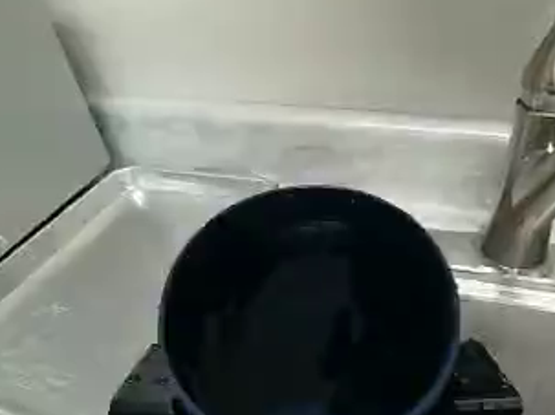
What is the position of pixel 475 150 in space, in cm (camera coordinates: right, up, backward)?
(20.1, 5.7, -43.7)

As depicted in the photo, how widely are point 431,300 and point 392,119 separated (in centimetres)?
37.0

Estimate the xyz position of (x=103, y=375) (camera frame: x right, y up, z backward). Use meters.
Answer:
(-0.145, -0.142, -0.366)

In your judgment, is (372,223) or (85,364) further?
(85,364)

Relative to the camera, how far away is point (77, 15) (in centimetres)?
55.4

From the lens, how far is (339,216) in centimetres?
14.3

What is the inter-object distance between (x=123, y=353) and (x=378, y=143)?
0.326m

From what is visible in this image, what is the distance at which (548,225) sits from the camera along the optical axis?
0.336 m

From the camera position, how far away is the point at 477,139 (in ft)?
1.416

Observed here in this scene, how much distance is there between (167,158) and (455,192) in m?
0.361

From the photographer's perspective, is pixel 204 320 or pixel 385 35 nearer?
pixel 204 320

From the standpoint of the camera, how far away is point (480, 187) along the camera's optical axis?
451mm

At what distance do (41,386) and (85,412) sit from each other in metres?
0.049

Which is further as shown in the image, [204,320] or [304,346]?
[304,346]

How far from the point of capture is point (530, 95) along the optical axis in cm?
30.6

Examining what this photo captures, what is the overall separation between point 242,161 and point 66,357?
0.940 ft

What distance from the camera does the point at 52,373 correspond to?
370 millimetres

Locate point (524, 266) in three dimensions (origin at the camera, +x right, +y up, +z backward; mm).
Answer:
(218, -52, -367)

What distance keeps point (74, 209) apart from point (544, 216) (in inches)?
18.96

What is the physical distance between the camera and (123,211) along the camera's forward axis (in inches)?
21.78

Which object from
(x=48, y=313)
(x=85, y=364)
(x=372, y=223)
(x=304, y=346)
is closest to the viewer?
(x=372, y=223)

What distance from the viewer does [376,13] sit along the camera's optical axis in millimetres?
427

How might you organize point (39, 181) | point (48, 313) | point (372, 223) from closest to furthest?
point (372, 223), point (48, 313), point (39, 181)
